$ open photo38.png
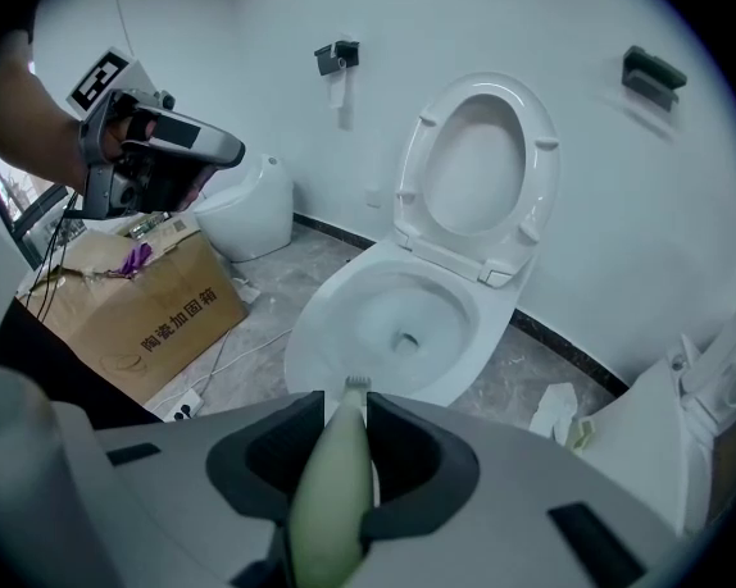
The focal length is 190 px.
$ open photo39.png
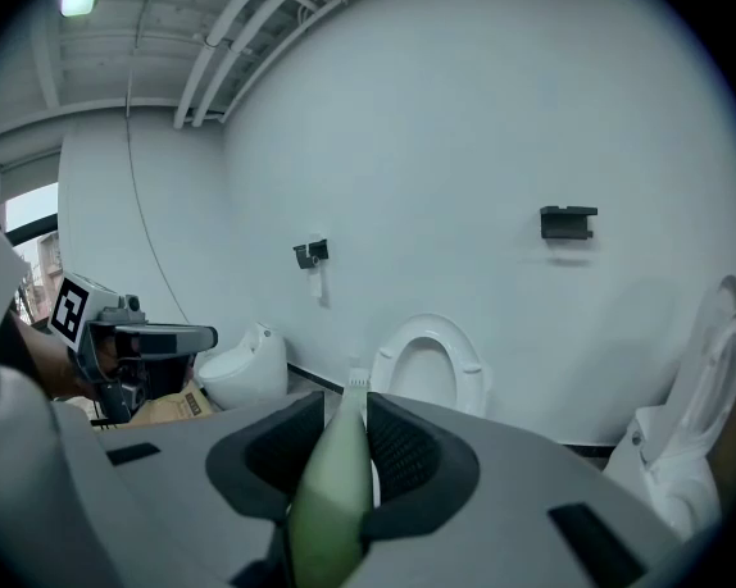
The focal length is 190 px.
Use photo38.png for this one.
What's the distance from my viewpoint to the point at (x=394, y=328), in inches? 24.1
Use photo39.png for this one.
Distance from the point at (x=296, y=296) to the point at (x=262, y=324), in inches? 13.8
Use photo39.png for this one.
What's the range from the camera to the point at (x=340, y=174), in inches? 34.3
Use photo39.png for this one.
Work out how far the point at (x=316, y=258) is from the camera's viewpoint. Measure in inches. 40.2
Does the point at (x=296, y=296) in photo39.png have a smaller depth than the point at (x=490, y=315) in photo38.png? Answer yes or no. no
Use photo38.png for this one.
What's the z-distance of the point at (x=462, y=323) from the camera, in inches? 17.9
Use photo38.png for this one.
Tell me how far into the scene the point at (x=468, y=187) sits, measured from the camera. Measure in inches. 16.3
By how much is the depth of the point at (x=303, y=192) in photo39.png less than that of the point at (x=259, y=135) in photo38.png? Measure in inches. 6.1
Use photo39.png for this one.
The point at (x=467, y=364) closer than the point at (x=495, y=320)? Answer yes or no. yes
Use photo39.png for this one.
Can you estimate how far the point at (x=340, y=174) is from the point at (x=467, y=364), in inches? 37.7
